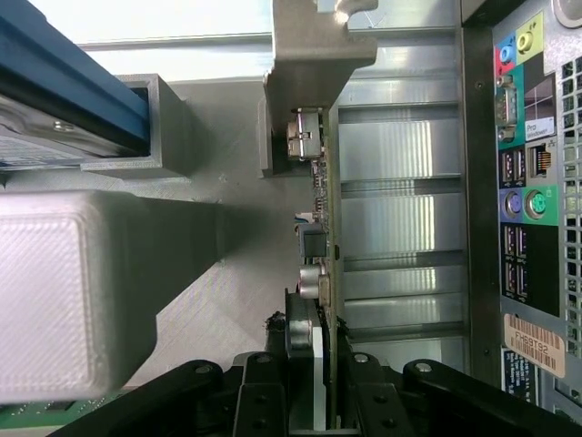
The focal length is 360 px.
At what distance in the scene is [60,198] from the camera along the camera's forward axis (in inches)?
1.78

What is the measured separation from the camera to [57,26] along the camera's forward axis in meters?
0.185

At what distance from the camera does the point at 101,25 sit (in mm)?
185

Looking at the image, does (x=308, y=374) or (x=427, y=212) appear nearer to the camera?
(x=308, y=374)

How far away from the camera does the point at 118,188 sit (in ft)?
0.595

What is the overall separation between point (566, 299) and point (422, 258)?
0.222 feet

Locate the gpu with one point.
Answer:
[320,228]

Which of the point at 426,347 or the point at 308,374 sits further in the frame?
the point at 426,347

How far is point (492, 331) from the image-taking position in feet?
0.591

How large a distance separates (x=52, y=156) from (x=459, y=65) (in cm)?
19.0

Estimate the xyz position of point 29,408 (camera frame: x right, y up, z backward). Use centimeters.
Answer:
(-12.5, -8.9, -17.0)

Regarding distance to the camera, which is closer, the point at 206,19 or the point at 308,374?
the point at 308,374

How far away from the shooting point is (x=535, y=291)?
155 mm

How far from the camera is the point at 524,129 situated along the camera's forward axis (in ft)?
0.509

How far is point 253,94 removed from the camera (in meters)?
0.184

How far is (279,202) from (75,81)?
10.8 centimetres

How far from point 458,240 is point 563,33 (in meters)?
0.102

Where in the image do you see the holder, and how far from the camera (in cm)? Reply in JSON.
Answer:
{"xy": [308, 82], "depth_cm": 8.1}

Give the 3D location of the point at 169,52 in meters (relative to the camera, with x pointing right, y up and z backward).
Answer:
(-0.064, 0.090, -0.187)
